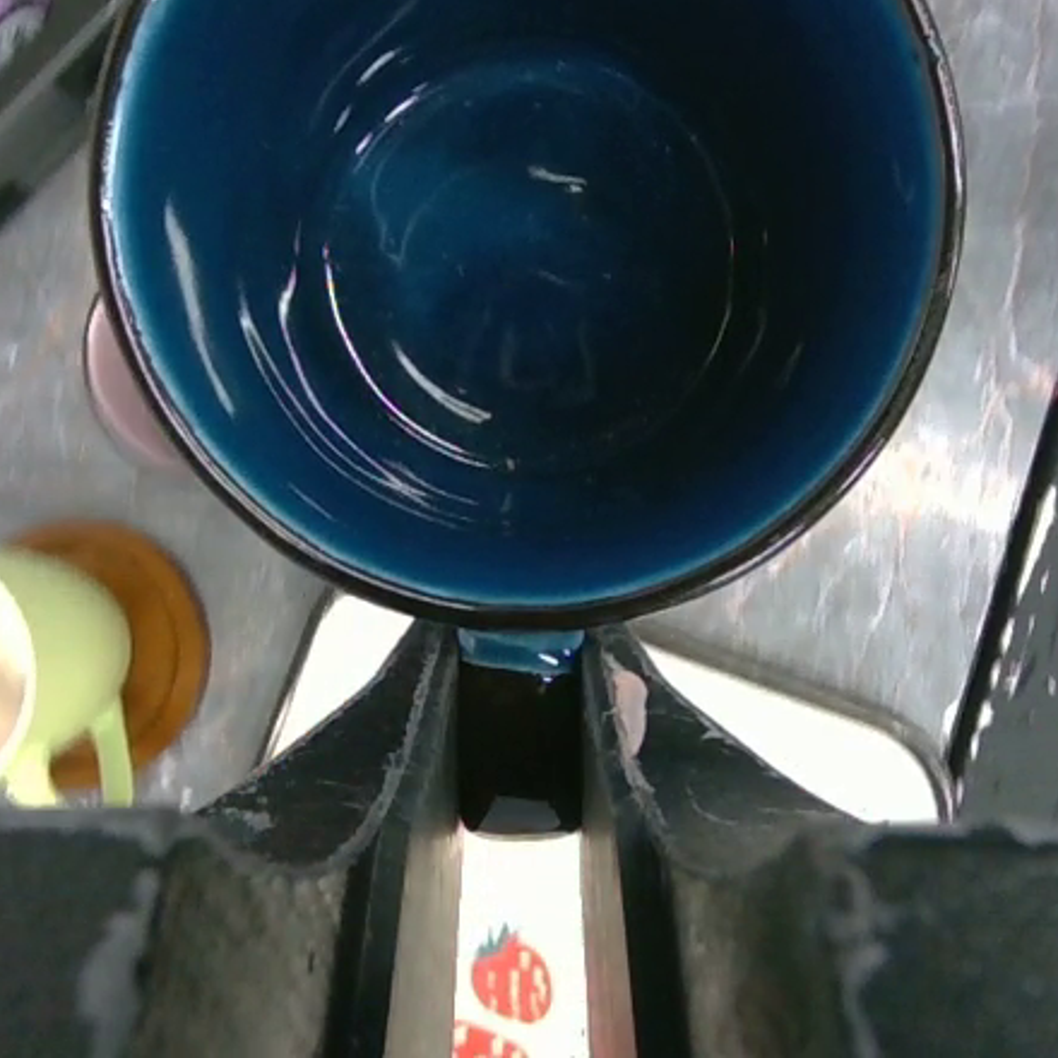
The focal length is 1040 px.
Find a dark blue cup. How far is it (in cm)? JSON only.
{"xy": [527, 155], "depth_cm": 15.3}
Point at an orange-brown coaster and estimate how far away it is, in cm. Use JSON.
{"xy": [94, 547], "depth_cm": 42.2}
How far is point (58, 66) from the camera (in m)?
0.392
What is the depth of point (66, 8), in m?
0.393
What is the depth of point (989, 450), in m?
0.423
